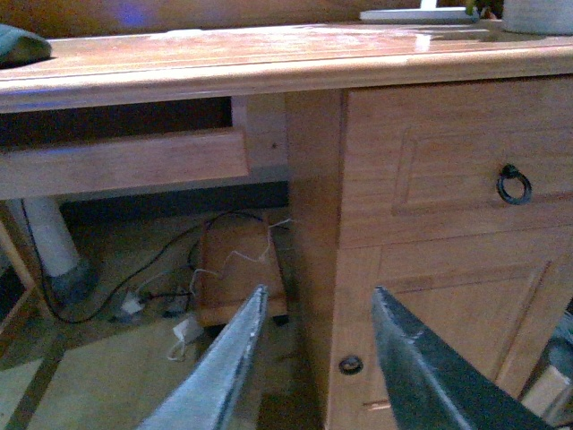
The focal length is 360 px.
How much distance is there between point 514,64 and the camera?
1.066 feet

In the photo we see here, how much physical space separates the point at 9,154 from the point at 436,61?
0.39m

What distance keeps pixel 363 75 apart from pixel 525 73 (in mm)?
156

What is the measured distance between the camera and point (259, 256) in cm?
107.8

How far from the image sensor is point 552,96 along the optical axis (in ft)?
1.17

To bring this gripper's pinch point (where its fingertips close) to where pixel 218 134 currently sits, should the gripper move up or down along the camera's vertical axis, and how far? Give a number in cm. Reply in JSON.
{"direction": "up", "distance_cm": 10.3}

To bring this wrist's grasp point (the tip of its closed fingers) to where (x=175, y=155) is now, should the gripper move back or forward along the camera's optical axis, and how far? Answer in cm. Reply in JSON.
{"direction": "forward", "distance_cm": 23.7}

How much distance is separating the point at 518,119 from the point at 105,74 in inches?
15.70

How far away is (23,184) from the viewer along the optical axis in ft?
1.08

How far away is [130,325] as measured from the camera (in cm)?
104.3

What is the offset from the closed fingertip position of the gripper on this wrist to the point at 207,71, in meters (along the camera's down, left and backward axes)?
(-0.146, 0.074, -0.196)

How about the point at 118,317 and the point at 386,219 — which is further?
the point at 118,317

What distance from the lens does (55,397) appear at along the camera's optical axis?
2.804 ft

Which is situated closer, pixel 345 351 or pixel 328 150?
pixel 328 150

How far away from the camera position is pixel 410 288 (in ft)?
1.63

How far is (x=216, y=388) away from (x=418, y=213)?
1.312 feet

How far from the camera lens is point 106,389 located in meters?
0.87

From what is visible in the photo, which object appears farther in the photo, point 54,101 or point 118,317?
point 118,317

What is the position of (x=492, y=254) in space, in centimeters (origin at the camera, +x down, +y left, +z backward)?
(4.8, -27.8, -47.8)

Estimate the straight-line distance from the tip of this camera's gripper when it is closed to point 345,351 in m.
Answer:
0.51

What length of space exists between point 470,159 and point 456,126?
0.05m

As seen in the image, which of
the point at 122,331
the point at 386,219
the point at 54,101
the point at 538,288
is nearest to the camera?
the point at 54,101

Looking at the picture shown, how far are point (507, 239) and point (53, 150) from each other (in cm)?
52.9

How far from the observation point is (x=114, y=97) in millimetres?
295

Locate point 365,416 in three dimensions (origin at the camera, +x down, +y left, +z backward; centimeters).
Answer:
(36.7, -14.7, -66.0)

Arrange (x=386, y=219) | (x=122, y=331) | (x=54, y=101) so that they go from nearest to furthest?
(x=54, y=101) < (x=386, y=219) < (x=122, y=331)

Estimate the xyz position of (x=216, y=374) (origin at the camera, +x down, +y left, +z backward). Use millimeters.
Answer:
(29, 13, -67)
